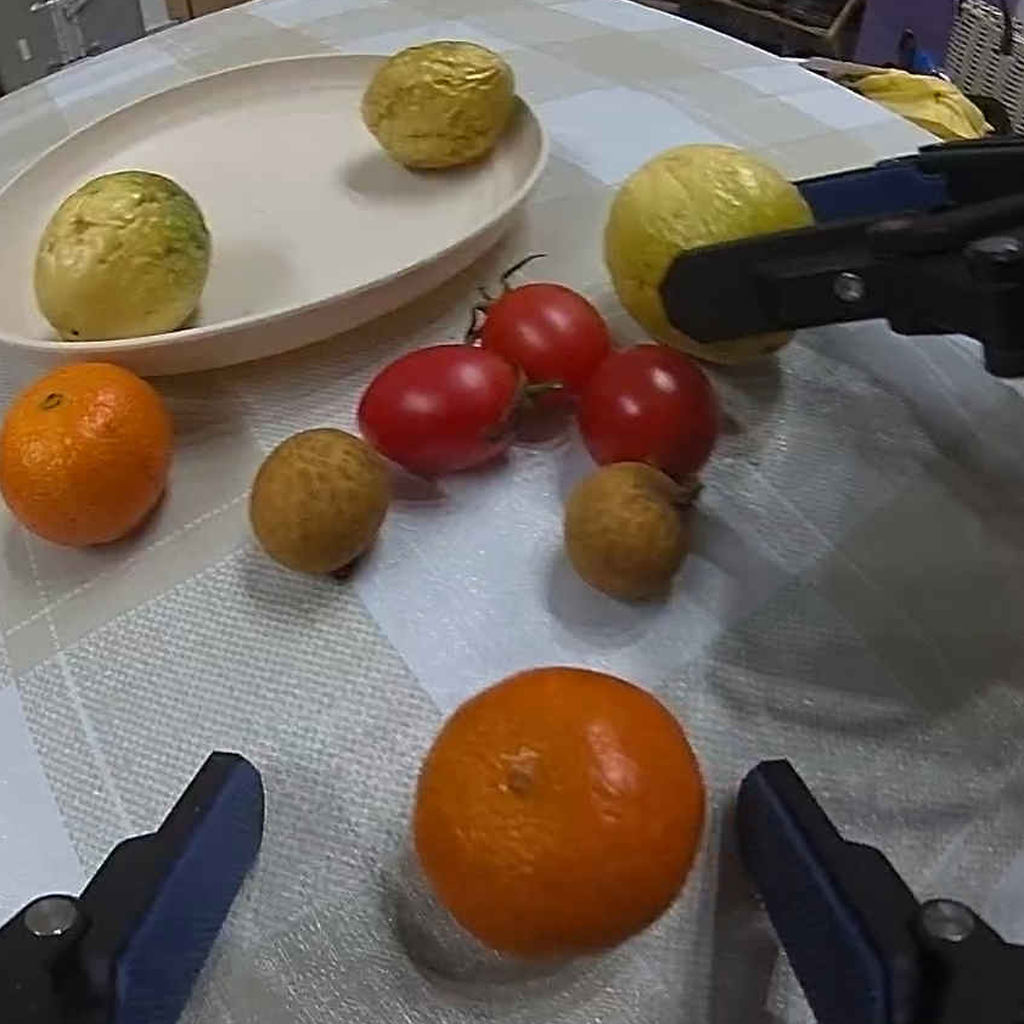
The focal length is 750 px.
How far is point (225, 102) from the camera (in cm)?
25.4
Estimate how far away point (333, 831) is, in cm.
11.9
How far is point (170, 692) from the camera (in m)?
0.132
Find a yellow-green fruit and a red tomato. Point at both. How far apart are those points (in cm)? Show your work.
Yellow-green fruit: pixel (125, 254), depth: about 14.9 cm
Red tomato: pixel (646, 403), depth: about 14.3 cm
Offset across the image: about 12.3 cm
Depth offset = 14.9 - 14.3 = 0.6 cm
Straight-line distance = sqrt(offset across the image^2 + depth offset^2) = sqrt(12.3^2 + 0.6^2) = 12.3 cm
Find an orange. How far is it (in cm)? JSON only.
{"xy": [558, 809], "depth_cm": 8.7}
